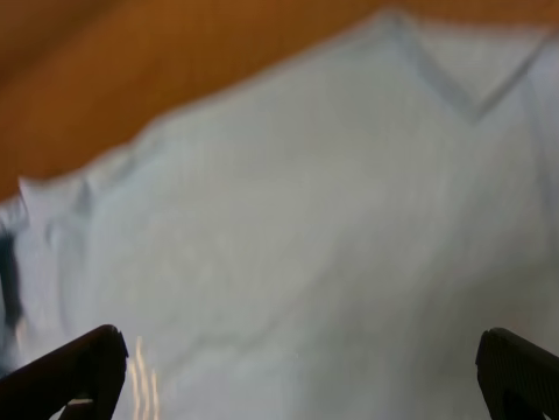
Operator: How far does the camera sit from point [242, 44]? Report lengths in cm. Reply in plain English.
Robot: Estimated at 23.6 centimeters.
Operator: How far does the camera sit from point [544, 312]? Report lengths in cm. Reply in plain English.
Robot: Estimated at 15.8 centimeters.
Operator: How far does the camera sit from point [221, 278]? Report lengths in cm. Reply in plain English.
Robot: Estimated at 23.1 centimeters.
